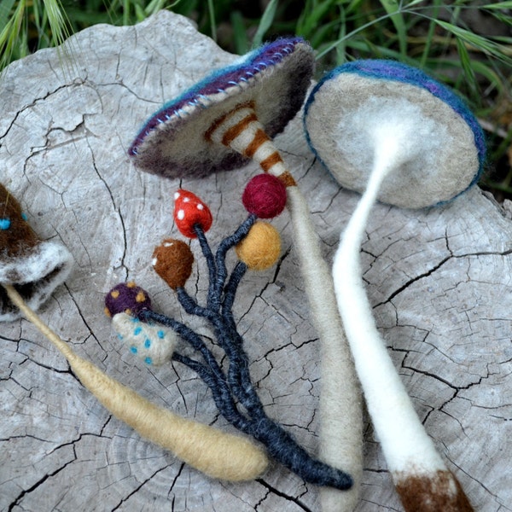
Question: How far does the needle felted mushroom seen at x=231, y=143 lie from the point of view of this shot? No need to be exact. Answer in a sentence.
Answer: The needle felted mushroom seen at x=231, y=143 is at a depth of 43 cm.

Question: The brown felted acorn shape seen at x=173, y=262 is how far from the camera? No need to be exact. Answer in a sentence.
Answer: The scene depth at the brown felted acorn shape seen at x=173, y=262 is 40 cm.

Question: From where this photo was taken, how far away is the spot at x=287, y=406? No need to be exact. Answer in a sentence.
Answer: The spot at x=287, y=406 lies at roughly 40 cm from the camera.

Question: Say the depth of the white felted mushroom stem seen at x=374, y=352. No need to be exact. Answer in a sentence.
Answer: Relative to the camera, the white felted mushroom stem seen at x=374, y=352 sits at a depth of 39 cm.

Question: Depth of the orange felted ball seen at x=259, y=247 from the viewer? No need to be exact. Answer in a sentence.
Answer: Measured from the camera, the orange felted ball seen at x=259, y=247 is 40 cm away.

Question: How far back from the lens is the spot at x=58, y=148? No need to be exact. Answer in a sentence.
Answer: From the lens, the spot at x=58, y=148 is about 45 cm away.

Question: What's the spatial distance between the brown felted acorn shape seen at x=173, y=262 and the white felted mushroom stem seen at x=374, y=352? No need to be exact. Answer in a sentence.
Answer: The direct distance between the brown felted acorn shape seen at x=173, y=262 and the white felted mushroom stem seen at x=374, y=352 works out to 9 cm.

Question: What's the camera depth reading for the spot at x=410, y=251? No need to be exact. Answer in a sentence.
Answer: The camera is separated from the spot at x=410, y=251 by 44 cm.

